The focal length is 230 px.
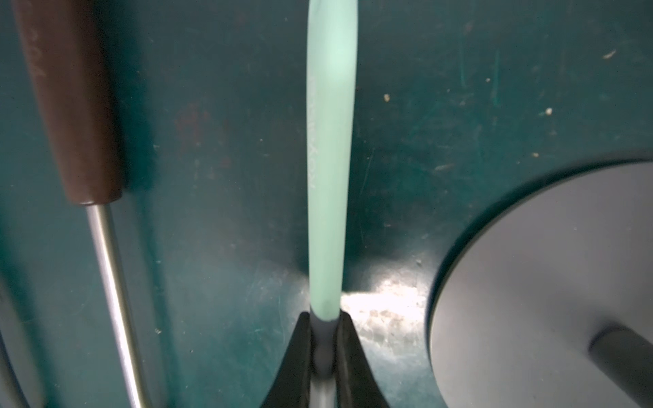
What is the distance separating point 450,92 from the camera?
8.1cm

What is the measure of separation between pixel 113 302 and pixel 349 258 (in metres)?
0.114

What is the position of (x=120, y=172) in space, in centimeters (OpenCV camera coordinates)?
(-9.1, -1.0, 10.3)

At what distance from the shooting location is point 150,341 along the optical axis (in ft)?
0.419

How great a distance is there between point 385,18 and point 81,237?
171 mm

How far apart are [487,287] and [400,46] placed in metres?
0.093

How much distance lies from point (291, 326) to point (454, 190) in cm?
9.4

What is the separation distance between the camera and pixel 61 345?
13.9cm

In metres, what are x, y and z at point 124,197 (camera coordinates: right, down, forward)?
(-0.095, 0.000, 0.110)

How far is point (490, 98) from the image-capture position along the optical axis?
80 millimetres

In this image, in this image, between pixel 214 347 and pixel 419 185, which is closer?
pixel 419 185

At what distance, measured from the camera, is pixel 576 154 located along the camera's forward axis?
0.080 metres

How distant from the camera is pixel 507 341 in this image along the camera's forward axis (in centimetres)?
9.5

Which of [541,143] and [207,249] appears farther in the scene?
[207,249]

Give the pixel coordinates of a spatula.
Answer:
(330,141)

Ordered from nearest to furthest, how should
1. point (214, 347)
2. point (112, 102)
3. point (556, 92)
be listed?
point (556, 92) < point (112, 102) < point (214, 347)

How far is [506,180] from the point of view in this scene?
0.085 m

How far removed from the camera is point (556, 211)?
8.2 cm
